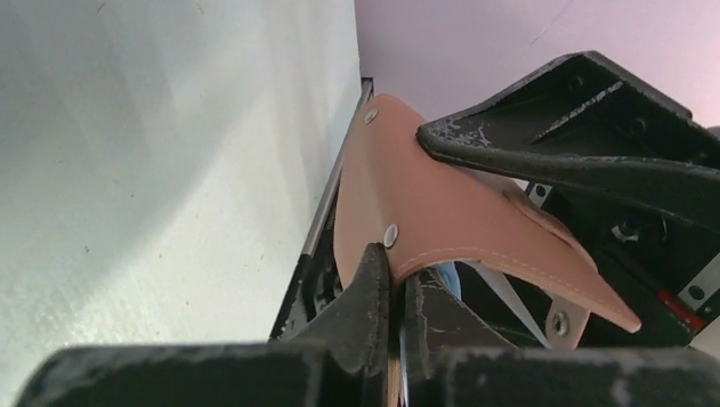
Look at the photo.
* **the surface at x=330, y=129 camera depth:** 49.7cm
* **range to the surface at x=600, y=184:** 15.2cm
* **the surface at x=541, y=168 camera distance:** 15.2cm
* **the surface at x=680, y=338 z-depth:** 18.3cm
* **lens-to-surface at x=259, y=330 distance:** 32.3cm
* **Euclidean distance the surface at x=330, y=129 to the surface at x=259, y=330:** 23.6cm
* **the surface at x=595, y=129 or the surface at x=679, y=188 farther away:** the surface at x=595, y=129
